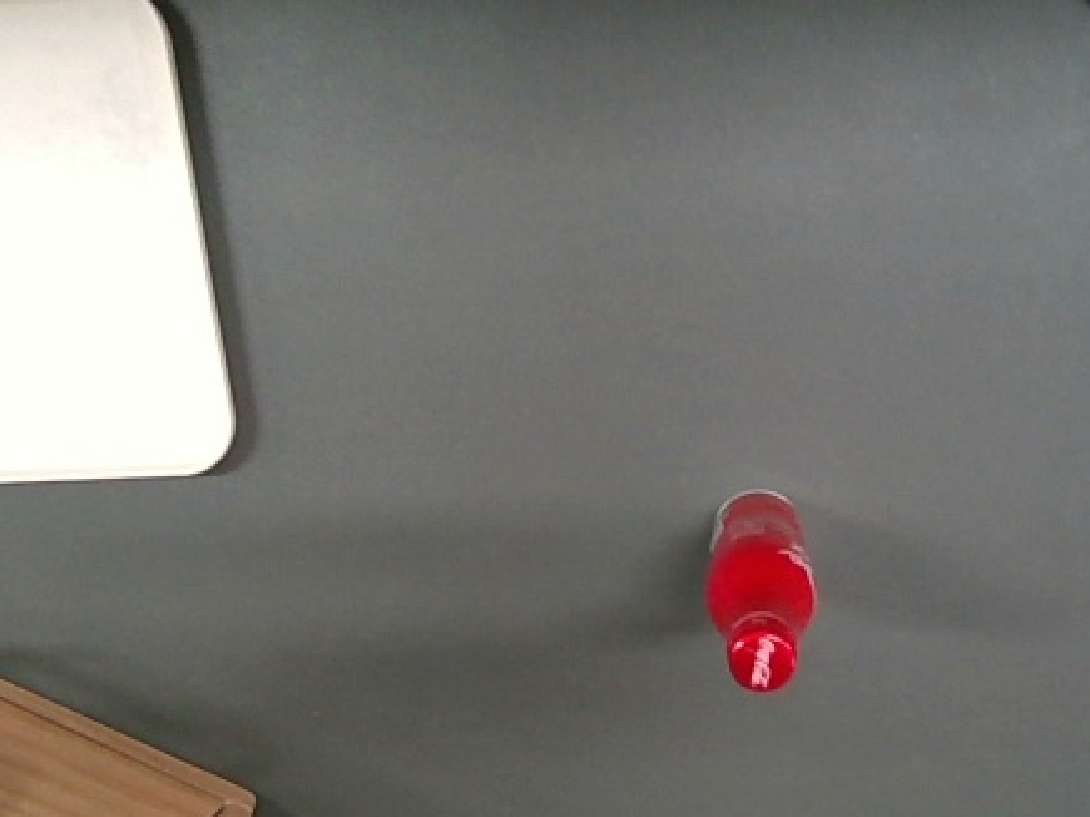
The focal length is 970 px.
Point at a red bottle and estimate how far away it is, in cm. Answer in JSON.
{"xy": [760, 577], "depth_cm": 43.1}
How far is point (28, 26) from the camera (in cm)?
51.7
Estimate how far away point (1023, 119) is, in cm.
49.7
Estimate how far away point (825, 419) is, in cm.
54.5
